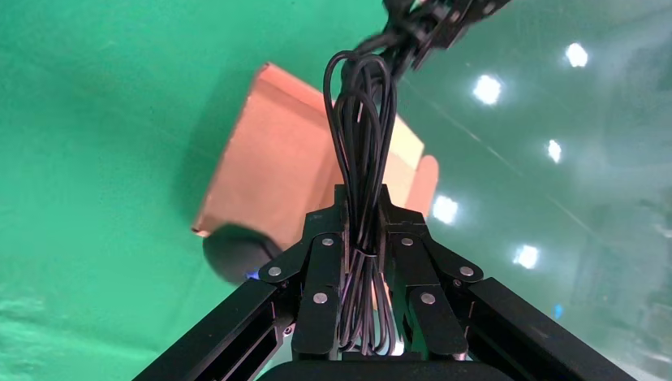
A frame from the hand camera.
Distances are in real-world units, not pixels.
The vector from the spot at pixel (180, 157) to the spot at pixel (252, 215) has a length of one hundred eighteen millimetres.
The camera sees the spot at pixel (261, 230) at a depth of four hundred ninety-four millimetres.
The spot at pixel (109, 173) and the spot at pixel (261, 230) are one hundred ninety-four millimetres apart.
The spot at pixel (106, 289) and the spot at pixel (311, 90) are three hundred fifty-nine millimetres apart.
